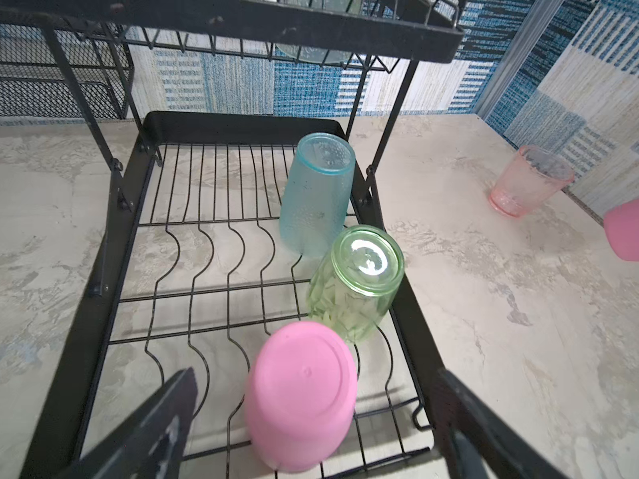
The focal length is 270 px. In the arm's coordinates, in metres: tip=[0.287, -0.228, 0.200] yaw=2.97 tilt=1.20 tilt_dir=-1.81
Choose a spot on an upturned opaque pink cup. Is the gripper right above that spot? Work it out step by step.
Upturned opaque pink cup: pixel (301, 394)
Going straight down, the gripper lands at: (291, 418)
Error right in the picture ≈ 0.004 m
Error up in the picture ≈ 0.010 m
Picture right, in the arm's axes = (cos(yaw), sin(yaw)) = (cos(2.97), sin(2.97)) = (-0.985, 0.171)
Picture up, in the arm's axes = (-sin(yaw), cos(yaw)) = (-0.171, -0.985)
Move = error right × picture right + error up × picture up = 0.004 × (-0.985, 0.171) + 0.010 × (-0.171, -0.985) = (-0.006, -0.009) m
New position = tip + move = (0.287, -0.228) + (-0.006, -0.009) = (0.281, -0.237) m
Distance to move = √((-0.006)² + (-0.009)²) = 0.011 m
Lined up (within 0.02 m)? 0.011 < 0.02, so yes
